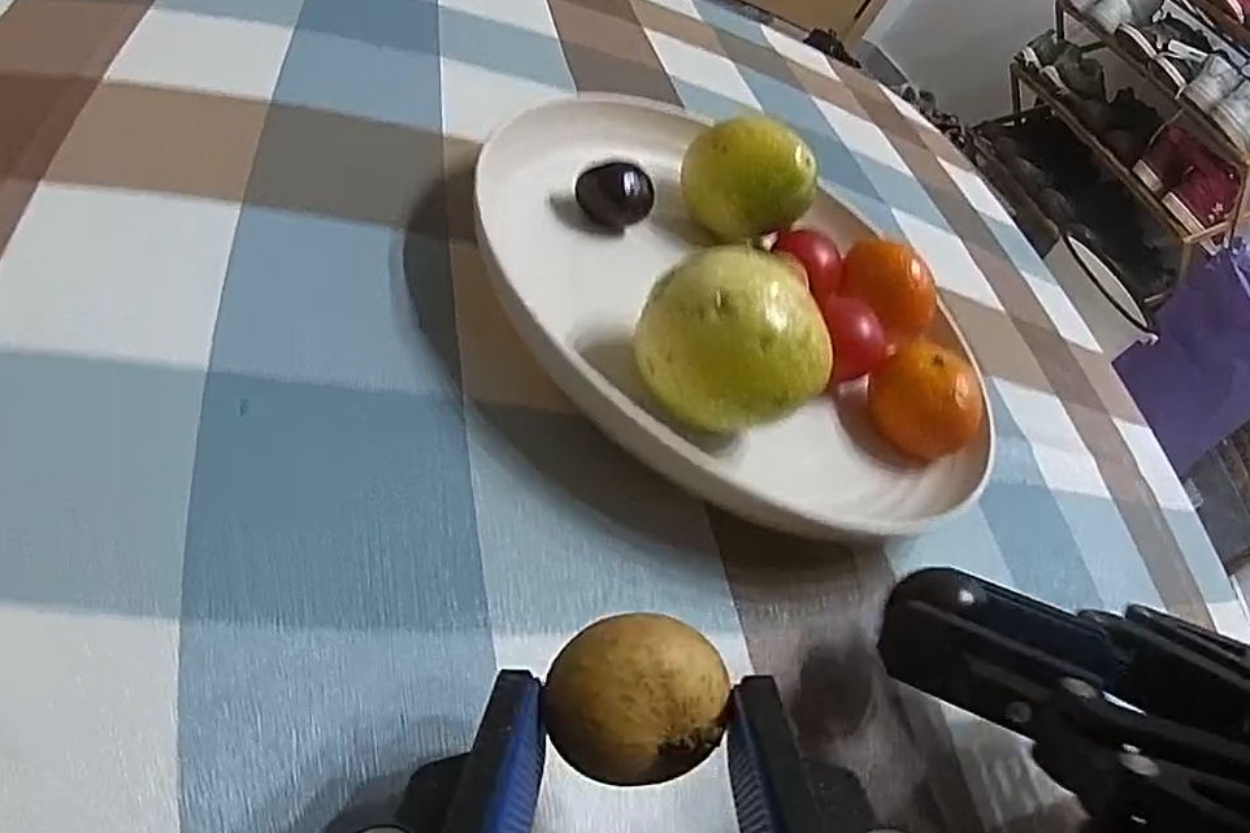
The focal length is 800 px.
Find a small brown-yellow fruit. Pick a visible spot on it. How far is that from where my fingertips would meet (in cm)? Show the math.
Where the fingertips would meet: at (633, 698), depth: about 13.1 cm
Small brown-yellow fruit: at (637, 699), depth: about 11.2 cm
Ahead = object depth - fingertip depth = 11.2 - 13.1 = -1.9 cm
Right of the fingertips: about 0.1 cm
Down from the fingertips: about -0.5 cm
Total distance = sqrt(ahead^2 + right^2 + down^2) = sqrt((-1.9)^2 + 0.1^2 + (-0.5)^2) = 2.0 cm
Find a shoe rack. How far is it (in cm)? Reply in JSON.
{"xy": [1167, 87], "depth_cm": 122.4}
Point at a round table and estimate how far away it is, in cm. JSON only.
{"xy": [9, 326], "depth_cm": 14.5}
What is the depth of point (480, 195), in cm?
20.4
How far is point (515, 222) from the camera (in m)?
0.239
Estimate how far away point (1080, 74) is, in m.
1.479
